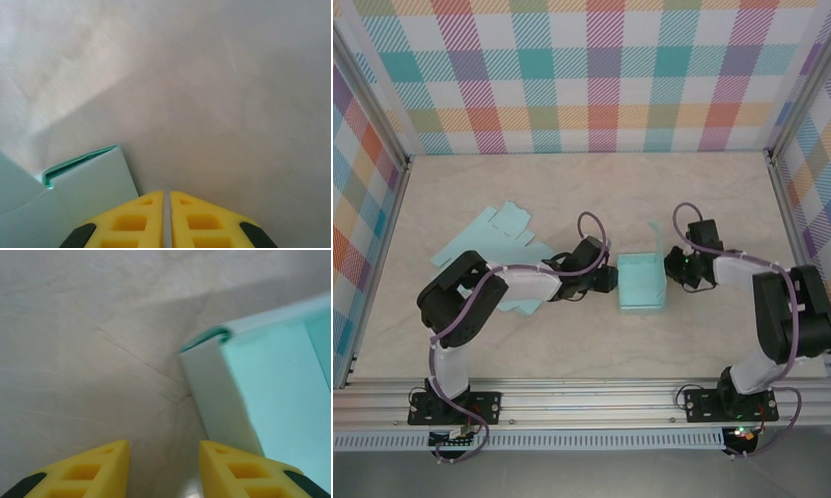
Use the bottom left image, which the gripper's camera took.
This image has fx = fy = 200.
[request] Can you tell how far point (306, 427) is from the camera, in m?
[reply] 0.105 m.
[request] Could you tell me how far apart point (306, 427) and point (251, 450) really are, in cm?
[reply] Roughly 5.0 cm.
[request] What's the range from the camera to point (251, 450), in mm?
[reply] The depth is 77 mm.
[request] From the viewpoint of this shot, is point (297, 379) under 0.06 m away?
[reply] No
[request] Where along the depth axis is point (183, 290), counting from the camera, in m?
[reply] 0.120 m from the camera.
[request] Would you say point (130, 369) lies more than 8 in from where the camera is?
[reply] No
